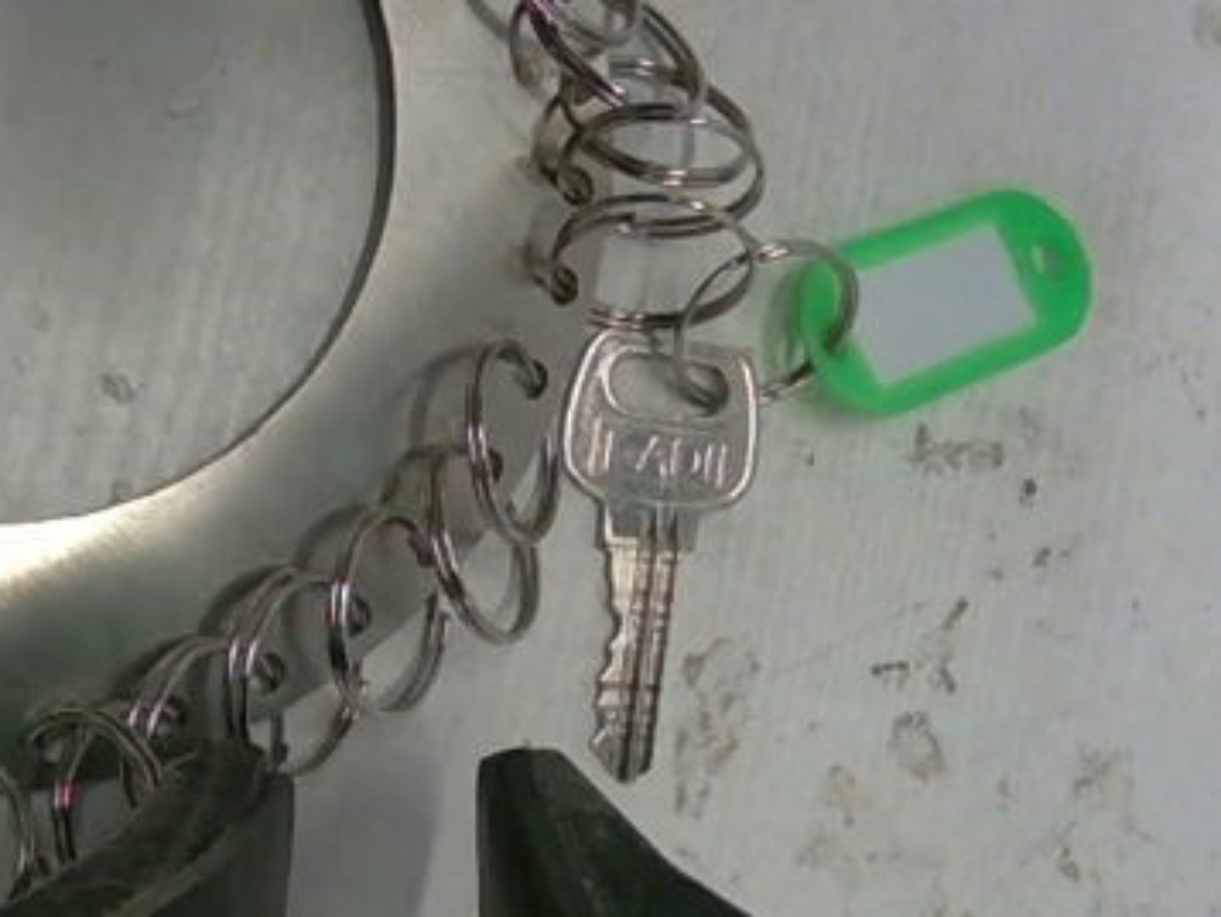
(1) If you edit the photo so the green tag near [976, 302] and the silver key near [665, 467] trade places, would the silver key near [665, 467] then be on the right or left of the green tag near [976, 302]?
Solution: right
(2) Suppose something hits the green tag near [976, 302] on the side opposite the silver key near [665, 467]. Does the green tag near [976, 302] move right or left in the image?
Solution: left
